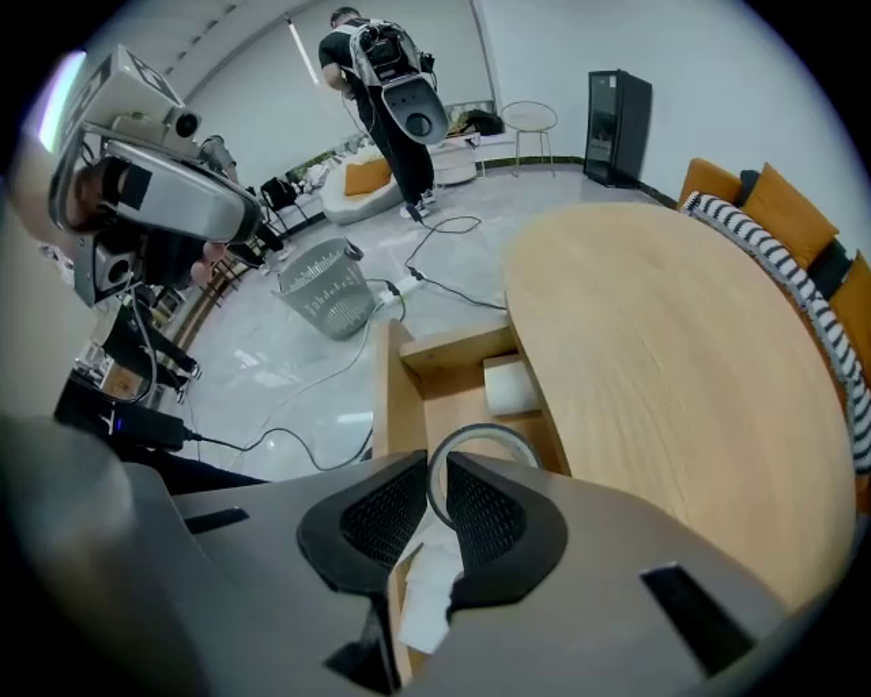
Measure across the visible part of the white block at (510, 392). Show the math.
Real size ≈ 6.2 cm
Edge pixels: (503, 357), (515, 416)
Size in pixels = sqrt((515 - 503)^2 + (416 - 357)^2) = 60 px
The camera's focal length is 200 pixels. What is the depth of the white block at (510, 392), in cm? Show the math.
Distance from the camera = focal length * real size / size in pixels = 200 * 6.2 / 60 = 20.7 cm
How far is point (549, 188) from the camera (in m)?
1.282
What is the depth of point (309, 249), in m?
0.755
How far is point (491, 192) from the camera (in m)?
1.382
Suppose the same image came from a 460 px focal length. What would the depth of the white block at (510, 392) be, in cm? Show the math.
Distance from the camera = focal length * real size / size in pixels = 460 * 6.2 / 60 = 47.5 cm
